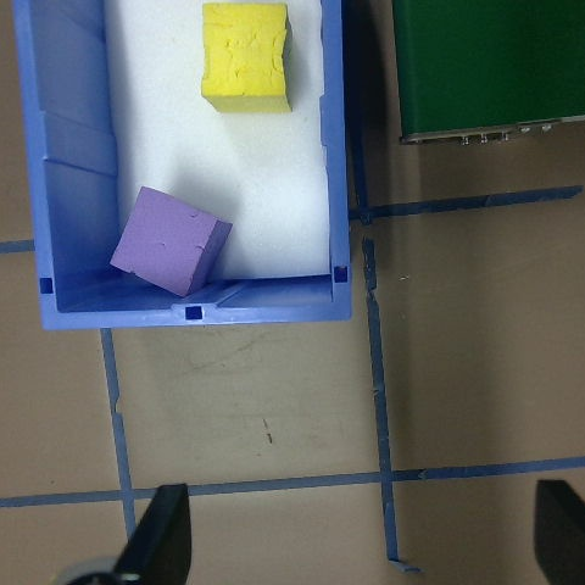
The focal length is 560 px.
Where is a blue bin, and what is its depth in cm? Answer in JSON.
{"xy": [62, 51], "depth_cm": 37.5}
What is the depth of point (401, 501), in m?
0.52
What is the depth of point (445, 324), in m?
0.49
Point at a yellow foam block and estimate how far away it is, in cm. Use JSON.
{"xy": [244, 35], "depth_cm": 38.0}
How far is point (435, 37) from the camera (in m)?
0.40
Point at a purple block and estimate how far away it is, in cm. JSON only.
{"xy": [171, 244], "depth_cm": 40.5}
